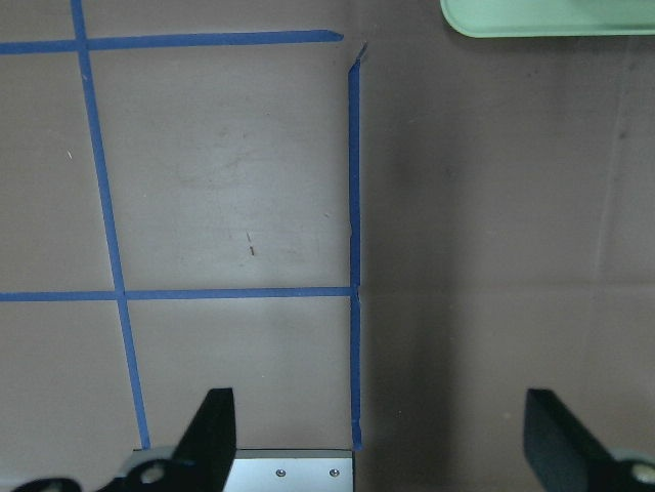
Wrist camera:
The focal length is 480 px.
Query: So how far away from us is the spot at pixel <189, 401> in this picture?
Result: 53.7 centimeters
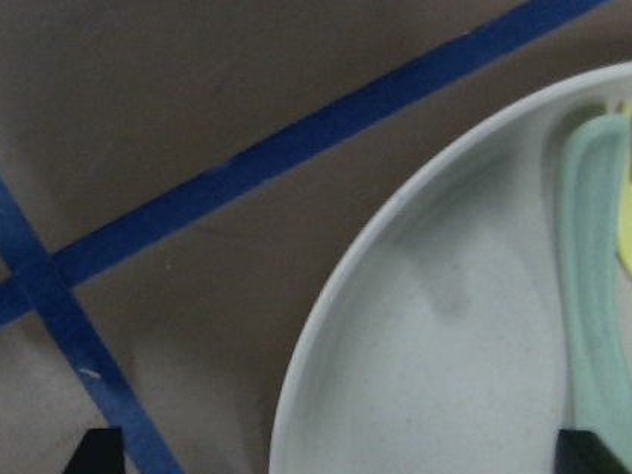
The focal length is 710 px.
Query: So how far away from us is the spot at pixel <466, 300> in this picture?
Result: 20.9 centimeters
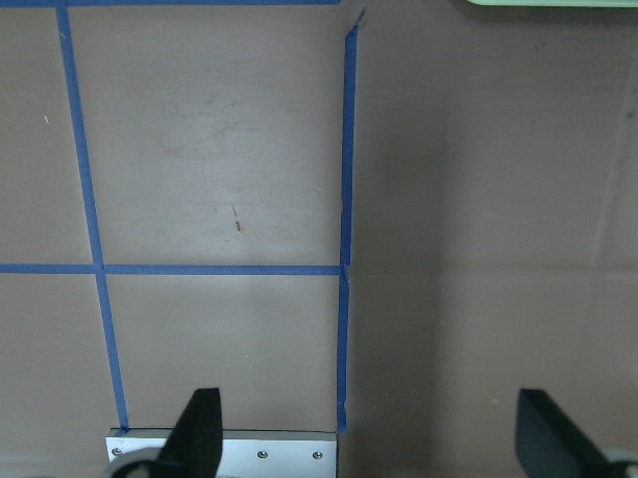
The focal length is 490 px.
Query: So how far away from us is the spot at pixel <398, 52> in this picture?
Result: 41.6 centimeters
